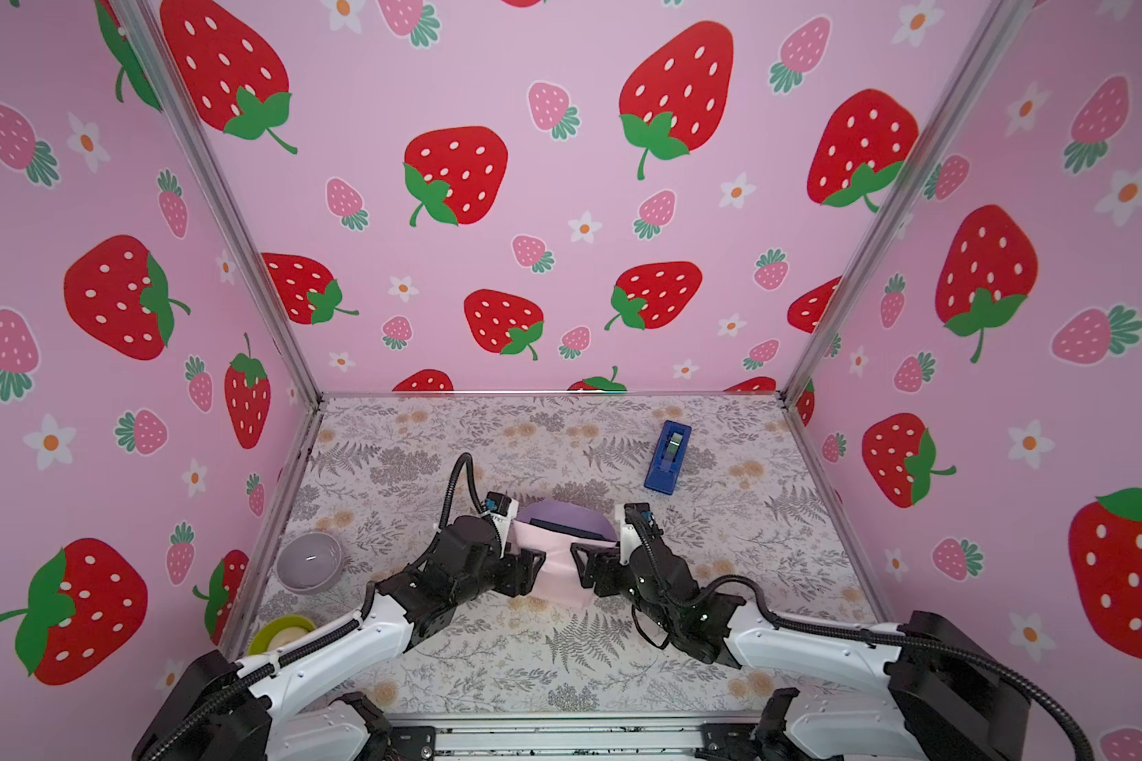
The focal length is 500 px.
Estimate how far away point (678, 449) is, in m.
1.056
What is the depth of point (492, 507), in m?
0.737
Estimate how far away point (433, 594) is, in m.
0.616
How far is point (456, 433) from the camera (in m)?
1.171
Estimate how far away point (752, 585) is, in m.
0.643
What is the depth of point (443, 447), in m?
1.146
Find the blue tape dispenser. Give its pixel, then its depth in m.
(667, 459), 1.045 m
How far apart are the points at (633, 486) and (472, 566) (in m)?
0.522
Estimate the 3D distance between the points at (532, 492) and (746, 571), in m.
0.441
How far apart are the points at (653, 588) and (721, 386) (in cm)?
79.4
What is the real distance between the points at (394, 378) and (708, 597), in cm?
88.6
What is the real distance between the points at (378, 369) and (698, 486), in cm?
79.3
